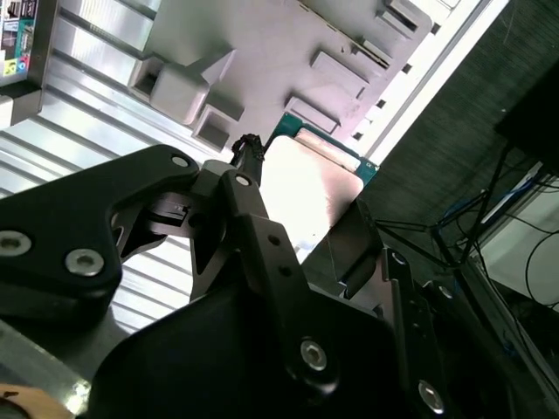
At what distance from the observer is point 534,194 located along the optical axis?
1.167 meters

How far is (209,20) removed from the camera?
0.313 metres

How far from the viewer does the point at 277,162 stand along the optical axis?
0.139 meters

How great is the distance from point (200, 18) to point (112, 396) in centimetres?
33.2

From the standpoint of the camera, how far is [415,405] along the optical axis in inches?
2.60

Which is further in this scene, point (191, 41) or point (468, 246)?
point (468, 246)

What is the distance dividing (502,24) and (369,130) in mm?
986

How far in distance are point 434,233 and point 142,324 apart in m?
1.051

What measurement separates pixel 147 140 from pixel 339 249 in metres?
0.307

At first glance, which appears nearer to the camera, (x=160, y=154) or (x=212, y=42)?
(x=160, y=154)

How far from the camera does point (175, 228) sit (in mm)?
107

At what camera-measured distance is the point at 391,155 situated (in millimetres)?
1260

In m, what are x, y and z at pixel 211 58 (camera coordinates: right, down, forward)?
(-0.051, -0.114, 0.264)

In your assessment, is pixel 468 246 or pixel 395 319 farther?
pixel 468 246

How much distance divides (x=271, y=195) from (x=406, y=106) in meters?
0.263

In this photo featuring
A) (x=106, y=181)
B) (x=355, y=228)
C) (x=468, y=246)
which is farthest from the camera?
(x=468, y=246)

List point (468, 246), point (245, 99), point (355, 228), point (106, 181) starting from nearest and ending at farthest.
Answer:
point (106, 181), point (355, 228), point (245, 99), point (468, 246)

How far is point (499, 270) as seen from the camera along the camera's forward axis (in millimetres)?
1352

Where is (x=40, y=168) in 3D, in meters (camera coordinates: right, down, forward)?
(-0.283, -0.045, 0.408)

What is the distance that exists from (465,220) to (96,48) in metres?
1.339

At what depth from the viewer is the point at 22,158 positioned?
401 mm

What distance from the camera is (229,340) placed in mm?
69

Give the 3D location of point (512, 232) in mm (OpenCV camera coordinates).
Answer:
(855, 95, 1252)
